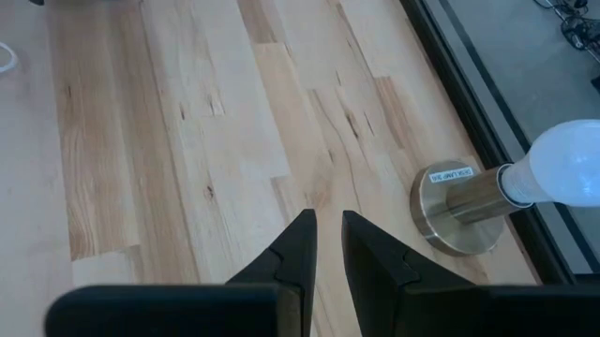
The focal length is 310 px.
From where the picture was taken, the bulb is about 20 cm away.
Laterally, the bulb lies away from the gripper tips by 16 cm right.
